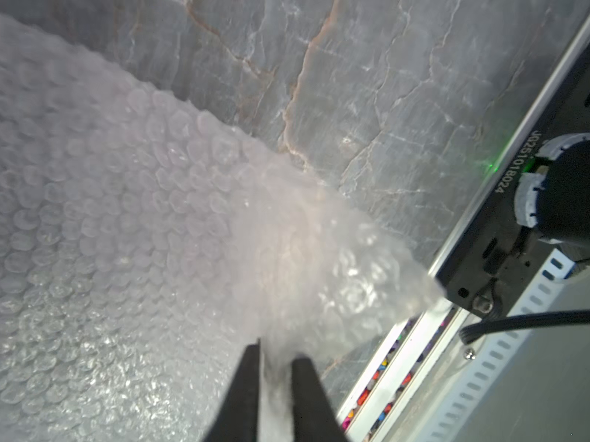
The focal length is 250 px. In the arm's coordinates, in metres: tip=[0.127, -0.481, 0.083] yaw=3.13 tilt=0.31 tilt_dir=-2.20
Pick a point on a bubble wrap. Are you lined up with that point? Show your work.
Bubble wrap: at (122, 241)
Where the gripper would land: (267, 357)
Error right in the image ≈ -0.063 m
Error up in the image ≈ 0.032 m
Image right, in the arm's axes = (cos(yaw), sin(yaw)) = (cos(3.13), sin(3.13)) = (-1.000, 0.012)
Image up, in the arm's axes = (-sin(yaw), cos(yaw)) = (-0.012, -1.000)
Move = error right × image right + error up × image up = -0.063 × (-1.000, 0.012) + 0.032 × (-0.012, -1.000) = (0.063, -0.033) m
Target = tip + move = (0.127, -0.481) + (0.063, -0.033) = (0.190, -0.514) m
Length of the move = √(0.063² + (-0.033)²) = 0.071 m
Lined up (within 0.02 m)? 0.071 ≥ 0.02, so no
